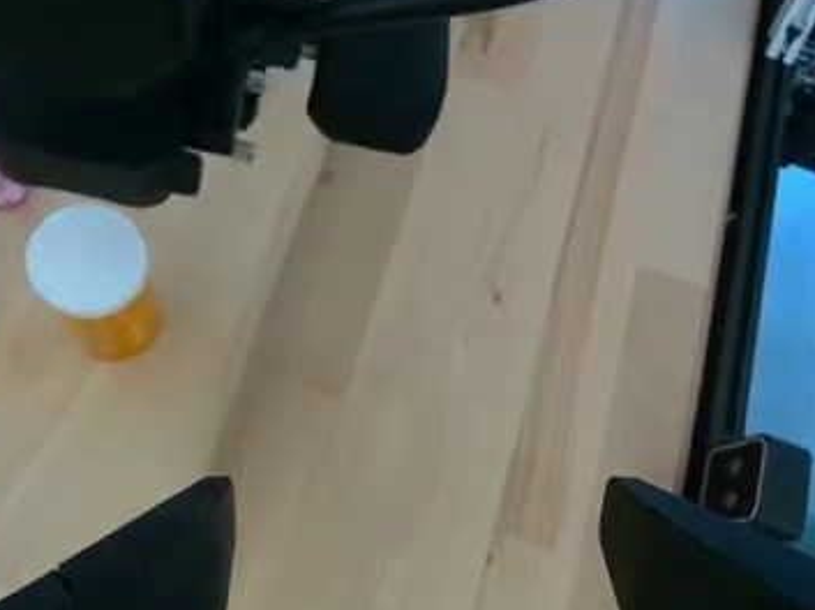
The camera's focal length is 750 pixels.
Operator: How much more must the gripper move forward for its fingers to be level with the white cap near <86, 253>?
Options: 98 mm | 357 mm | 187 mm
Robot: 187 mm
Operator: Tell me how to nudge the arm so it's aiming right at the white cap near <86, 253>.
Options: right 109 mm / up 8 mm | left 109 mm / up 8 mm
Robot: left 109 mm / up 8 mm
